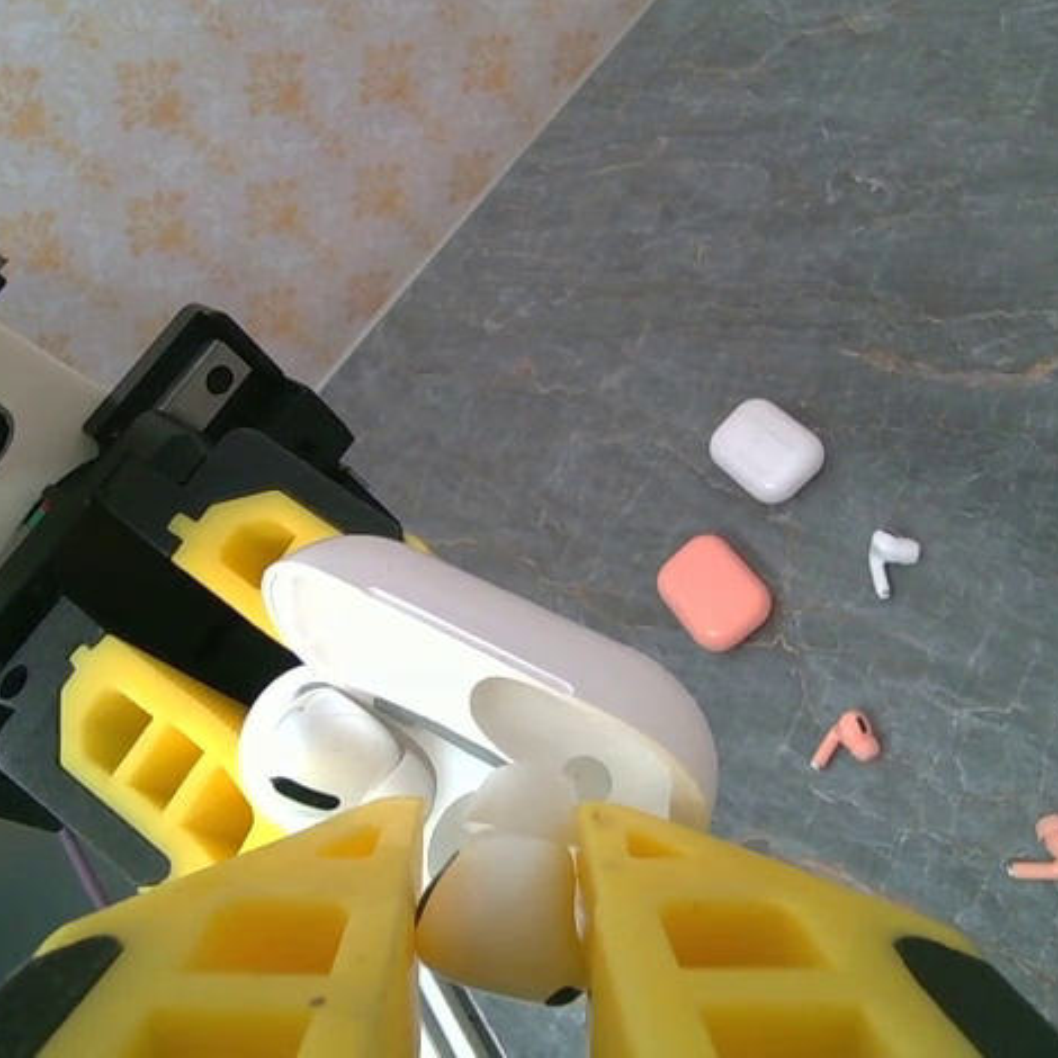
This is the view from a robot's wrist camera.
**How wide does the hand have to open to take the small white case at (768, 451) (centimetres)? Roughly is fine.**
About 6 centimeters

**What's the spatial distance between the small white case at (768, 451) and the charging case at (482, 676) (centimetres)? Roughly is fine.**
About 38 centimeters

